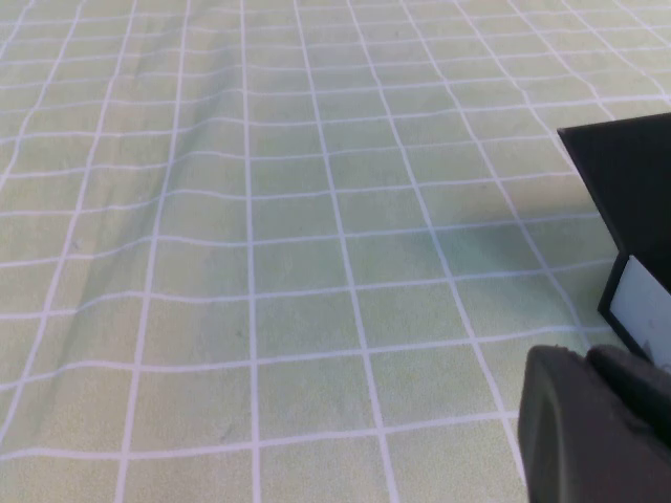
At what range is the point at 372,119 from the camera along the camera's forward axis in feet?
1.42

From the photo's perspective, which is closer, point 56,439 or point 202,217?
point 56,439

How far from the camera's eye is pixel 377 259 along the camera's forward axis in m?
0.33

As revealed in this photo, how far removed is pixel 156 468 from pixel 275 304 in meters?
0.09

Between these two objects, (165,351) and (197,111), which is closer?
(165,351)

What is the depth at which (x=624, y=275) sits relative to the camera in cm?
27.0

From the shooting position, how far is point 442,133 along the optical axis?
41.7 centimetres

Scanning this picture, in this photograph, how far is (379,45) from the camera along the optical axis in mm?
520

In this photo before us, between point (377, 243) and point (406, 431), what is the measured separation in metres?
0.11

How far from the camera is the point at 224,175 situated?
15.19 inches

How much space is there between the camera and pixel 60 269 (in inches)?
12.96

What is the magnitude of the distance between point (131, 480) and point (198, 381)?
0.05 metres

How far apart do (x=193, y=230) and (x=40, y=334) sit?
94 mm

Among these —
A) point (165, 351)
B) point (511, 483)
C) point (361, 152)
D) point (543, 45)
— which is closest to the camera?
point (511, 483)

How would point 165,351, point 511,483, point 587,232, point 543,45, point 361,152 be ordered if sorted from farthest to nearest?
point 543,45
point 361,152
point 587,232
point 165,351
point 511,483

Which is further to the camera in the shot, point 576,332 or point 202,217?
point 202,217

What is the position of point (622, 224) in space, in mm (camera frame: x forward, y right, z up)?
(263, 120, 15)

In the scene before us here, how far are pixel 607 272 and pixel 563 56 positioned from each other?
24.9 centimetres

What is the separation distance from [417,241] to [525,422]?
229 mm

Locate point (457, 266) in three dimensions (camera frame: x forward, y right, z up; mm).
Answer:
(322, 64, -3)

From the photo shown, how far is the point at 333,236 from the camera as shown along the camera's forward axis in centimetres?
34.2

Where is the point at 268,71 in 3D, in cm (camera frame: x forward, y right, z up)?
(48.8, -4.8, 14.5)

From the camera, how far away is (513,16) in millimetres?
559
